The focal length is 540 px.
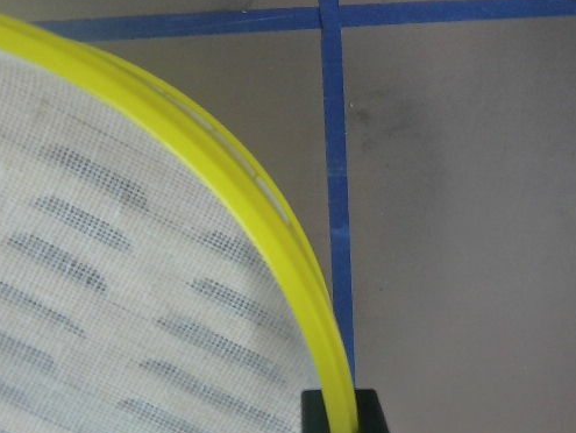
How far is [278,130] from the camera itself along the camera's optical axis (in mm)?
258

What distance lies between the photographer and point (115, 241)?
0.15m

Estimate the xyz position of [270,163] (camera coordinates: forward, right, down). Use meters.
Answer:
(0.260, -0.008, -0.026)

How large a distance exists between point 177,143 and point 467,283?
0.21 m

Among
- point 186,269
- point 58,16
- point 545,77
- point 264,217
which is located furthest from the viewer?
point 545,77

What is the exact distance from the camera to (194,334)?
0.519 ft

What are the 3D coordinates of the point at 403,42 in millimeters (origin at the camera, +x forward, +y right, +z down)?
(256, 55, -83)

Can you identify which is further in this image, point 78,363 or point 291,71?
point 291,71

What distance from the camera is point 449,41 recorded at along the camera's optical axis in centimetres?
25.7

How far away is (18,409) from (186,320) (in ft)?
0.21

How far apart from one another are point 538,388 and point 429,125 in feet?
0.52

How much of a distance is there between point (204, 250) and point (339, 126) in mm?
129

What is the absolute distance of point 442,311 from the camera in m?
0.28

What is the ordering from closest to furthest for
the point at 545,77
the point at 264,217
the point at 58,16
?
1. the point at 264,217
2. the point at 58,16
3. the point at 545,77

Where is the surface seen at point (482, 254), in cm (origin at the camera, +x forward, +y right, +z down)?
(27.7, 10.1, 2.0)

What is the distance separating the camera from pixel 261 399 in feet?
0.53

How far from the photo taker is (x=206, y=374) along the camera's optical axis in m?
0.16

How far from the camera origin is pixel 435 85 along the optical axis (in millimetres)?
260

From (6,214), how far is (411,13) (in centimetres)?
19.5

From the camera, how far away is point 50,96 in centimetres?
14.3

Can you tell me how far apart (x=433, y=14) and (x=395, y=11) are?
1.9 centimetres

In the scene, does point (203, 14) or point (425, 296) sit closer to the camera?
point (203, 14)

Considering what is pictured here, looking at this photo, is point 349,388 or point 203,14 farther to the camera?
point 203,14
